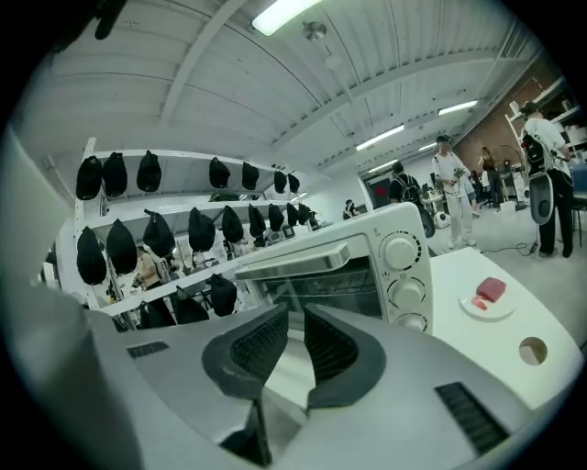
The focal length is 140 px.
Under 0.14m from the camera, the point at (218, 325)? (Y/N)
Y
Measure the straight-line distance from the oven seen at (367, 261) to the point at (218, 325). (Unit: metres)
0.202
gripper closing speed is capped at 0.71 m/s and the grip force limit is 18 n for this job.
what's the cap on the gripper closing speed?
the closing speed is capped at 0.71 m/s.
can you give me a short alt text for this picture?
a fisheye view past a gripper's dark jaws in a busy workshop, with shelves of black bags and a few people in the background.
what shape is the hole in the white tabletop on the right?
round
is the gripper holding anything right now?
no, its jaws are open with nothing between them.
